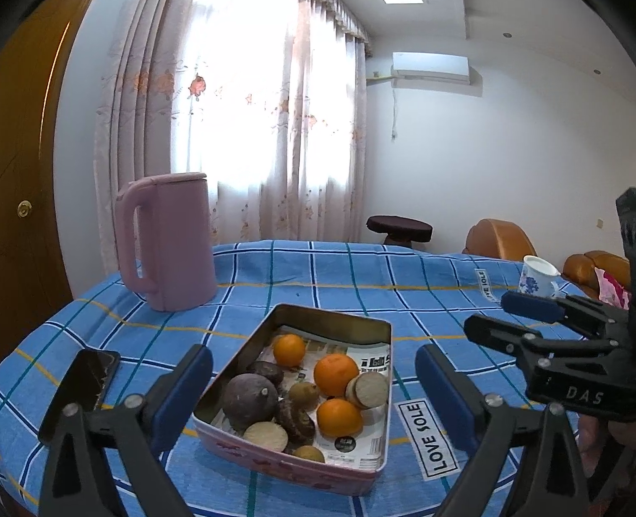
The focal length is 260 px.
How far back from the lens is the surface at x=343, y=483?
Estimated at 12.5 cm.

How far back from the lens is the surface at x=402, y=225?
Estimated at 217.5 cm.

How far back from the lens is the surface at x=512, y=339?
Estimated at 10.6 cm.

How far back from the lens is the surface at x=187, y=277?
Estimated at 36.6 cm.

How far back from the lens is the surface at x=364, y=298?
Estimated at 44.2 cm.

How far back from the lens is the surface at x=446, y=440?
Estimated at 17.2 cm.

